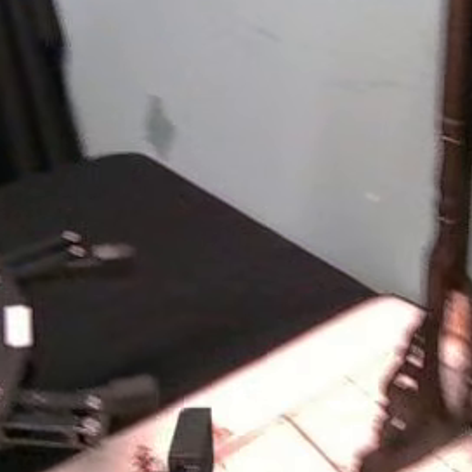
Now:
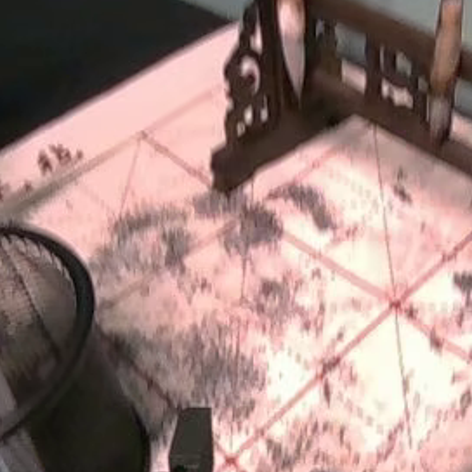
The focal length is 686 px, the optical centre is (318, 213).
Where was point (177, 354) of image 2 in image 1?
out of view
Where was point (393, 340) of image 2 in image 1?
out of view
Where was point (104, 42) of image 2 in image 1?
[253, 305]
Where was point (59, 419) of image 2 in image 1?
out of view
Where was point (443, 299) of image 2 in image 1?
out of view
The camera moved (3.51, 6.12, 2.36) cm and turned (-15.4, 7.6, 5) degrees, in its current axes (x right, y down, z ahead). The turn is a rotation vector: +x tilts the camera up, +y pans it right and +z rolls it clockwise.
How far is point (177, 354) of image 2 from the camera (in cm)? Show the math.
In image 1: out of view, so can't triangulate
Depth by eye ~ 29.9 cm
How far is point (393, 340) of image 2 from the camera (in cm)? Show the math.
In image 1: out of view, so can't triangulate
Depth by eye ~ 30.0 cm
